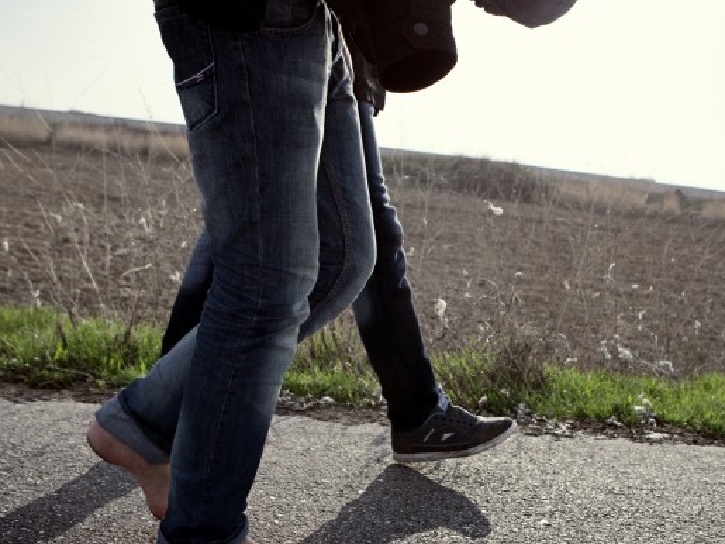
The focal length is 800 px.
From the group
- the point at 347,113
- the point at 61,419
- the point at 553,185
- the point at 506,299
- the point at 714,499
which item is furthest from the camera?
the point at 553,185

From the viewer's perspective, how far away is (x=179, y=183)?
5.28 m

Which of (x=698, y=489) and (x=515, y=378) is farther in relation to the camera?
(x=515, y=378)

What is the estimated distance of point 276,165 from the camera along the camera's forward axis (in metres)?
1.60

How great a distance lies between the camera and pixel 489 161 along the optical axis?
779cm

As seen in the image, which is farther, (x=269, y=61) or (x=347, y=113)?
(x=347, y=113)

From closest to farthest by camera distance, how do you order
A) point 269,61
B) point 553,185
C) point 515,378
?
point 269,61
point 515,378
point 553,185

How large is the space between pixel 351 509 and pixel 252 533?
0.98ft

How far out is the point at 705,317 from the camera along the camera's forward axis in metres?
7.94

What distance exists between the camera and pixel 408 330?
98.2 inches

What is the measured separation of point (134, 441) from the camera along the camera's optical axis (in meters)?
2.04

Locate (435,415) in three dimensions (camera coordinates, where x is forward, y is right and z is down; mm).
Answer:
(2565, 238, 462)

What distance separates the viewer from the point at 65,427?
2.87 metres

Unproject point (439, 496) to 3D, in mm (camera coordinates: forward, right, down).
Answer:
(2392, 235, 681)

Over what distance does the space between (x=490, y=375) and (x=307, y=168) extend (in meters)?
2.23

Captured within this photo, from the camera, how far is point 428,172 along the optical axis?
5417mm

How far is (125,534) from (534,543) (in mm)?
1062

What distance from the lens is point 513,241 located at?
573cm

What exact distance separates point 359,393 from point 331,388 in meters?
0.13

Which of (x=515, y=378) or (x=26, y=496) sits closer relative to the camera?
(x=26, y=496)

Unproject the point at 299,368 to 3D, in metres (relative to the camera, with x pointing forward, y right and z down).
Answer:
(3.90, -0.30, 0.47)

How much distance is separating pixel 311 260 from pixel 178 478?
1.79 ft

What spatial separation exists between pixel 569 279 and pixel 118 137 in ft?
10.5
